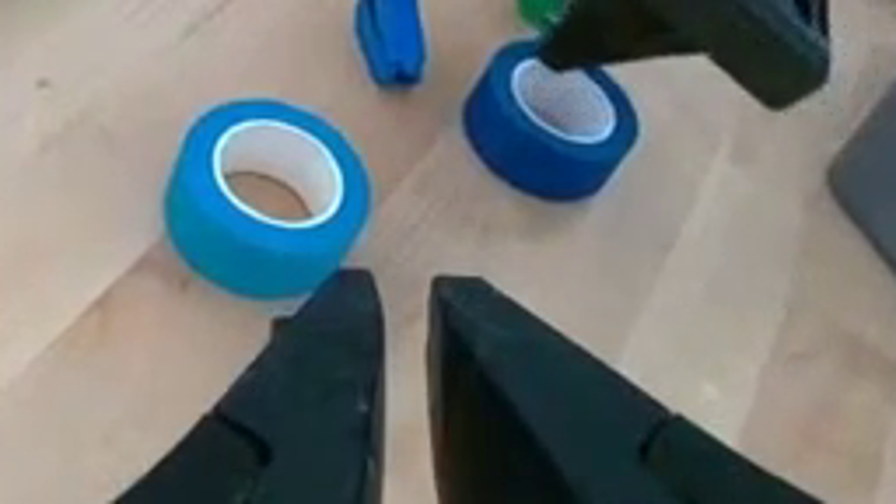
1. Does the blue tape roll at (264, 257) have a width above 10 centimetres?
no
2. For the blue tape roll to end up horizontally centred in the image, which way sideways does it need to move?
right
